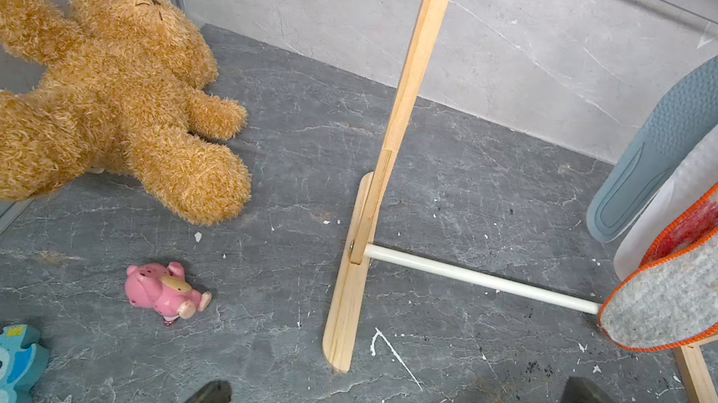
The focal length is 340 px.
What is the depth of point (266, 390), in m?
0.290
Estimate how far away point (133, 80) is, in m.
0.327
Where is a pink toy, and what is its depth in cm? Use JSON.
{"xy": [156, 288], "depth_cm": 27.9}
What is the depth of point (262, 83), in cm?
49.1
